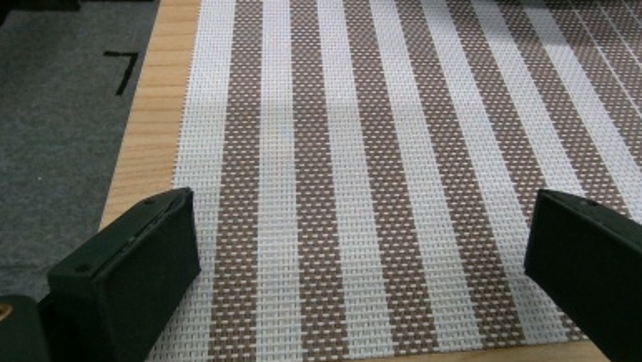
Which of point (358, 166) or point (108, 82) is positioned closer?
point (358, 166)

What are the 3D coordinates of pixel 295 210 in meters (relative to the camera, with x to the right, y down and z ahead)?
(-0.008, 0.009, 0.107)

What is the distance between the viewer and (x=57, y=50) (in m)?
1.04

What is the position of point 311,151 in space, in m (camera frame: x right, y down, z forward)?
(-0.003, -0.009, 0.117)

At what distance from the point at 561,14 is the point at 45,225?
949 millimetres

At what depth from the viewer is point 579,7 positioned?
15.7 cm

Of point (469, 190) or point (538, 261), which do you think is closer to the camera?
point (538, 261)

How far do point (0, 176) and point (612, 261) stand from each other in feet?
3.61

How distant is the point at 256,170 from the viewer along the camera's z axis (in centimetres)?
11.4

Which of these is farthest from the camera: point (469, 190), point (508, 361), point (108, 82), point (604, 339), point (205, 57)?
point (108, 82)

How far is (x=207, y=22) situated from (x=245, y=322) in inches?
4.60

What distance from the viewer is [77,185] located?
829 mm

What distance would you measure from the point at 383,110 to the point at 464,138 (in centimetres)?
2.9

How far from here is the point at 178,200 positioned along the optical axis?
8.0cm

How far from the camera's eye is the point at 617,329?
6.4cm

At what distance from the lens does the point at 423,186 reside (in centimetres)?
11.1

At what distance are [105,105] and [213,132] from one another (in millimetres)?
993

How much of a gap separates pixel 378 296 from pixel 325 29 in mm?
106

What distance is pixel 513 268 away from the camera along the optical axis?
9.9 centimetres

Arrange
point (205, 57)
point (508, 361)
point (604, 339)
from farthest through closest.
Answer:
point (205, 57)
point (508, 361)
point (604, 339)

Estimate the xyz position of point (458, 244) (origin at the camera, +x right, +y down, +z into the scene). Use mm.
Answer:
(39, 18, 102)

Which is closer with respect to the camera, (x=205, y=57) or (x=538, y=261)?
(x=538, y=261)

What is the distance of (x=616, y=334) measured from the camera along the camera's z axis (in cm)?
6.4
